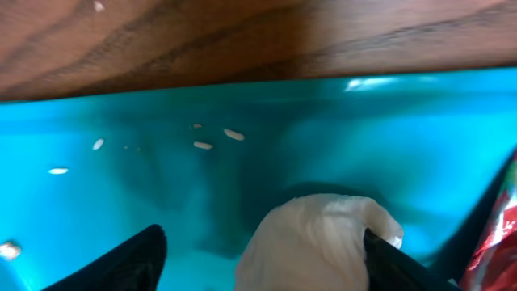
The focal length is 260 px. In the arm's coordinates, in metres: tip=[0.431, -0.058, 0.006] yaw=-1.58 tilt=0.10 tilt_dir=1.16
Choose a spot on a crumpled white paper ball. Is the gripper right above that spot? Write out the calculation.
Crumpled white paper ball: at (315, 243)
Where the gripper would land: (256, 239)
Error right in the picture ≈ 0.020 m
Error up in the picture ≈ 0.007 m
Picture right, in the arm's axes = (cos(yaw), sin(yaw)) = (cos(-1.58), sin(-1.58)) = (-0.009, -1.000)
Picture up, in the arm's axes = (-sin(yaw), cos(yaw)) = (1.000, -0.009)
Move = error right × picture right + error up × picture up = 0.020 × (-0.009, -1.000) + 0.007 × (1.000, -0.009) = (0.007, -0.020) m
Target = tip + move = (0.431, -0.058) + (0.007, -0.020) = (0.438, -0.078) m
Length of the move = √(0.007² + (-0.020)²) = 0.021 m
Lined up (within 0.02 m)? 0.021 ≥ 0.02, so no
